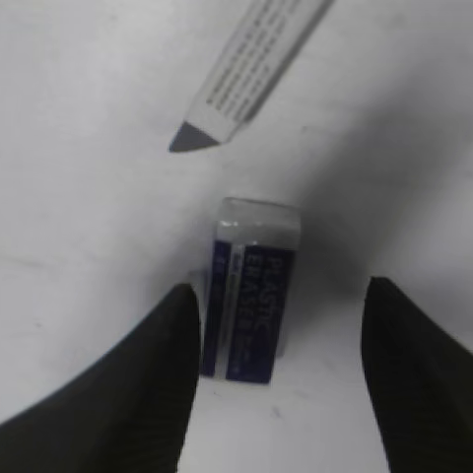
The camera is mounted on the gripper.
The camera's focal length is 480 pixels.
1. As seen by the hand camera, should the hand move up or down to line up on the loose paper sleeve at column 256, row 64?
Up, as the camera sees it.
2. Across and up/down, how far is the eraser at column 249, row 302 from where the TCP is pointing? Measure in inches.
The move is 0.3 in left and 0.2 in up.
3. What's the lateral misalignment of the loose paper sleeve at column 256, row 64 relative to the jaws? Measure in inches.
0.2 in left to line up with the loose paper sleeve at column 256, row 64.
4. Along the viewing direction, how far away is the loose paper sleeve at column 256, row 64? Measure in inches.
The depth is 3.6 in.
